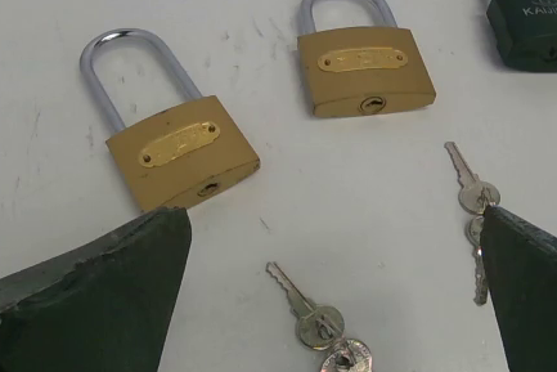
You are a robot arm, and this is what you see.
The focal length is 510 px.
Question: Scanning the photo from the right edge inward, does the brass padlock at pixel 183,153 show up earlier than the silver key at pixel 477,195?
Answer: No

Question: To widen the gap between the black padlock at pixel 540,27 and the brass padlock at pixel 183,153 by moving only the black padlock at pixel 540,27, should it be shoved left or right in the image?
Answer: Right

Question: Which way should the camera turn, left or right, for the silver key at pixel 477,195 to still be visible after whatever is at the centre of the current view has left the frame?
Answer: Right

